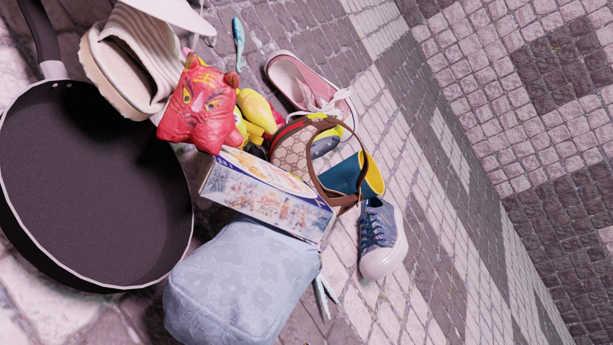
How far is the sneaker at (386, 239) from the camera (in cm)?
91.8
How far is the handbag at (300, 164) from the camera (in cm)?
70.9
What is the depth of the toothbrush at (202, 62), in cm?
70.6
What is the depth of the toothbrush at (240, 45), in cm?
83.4
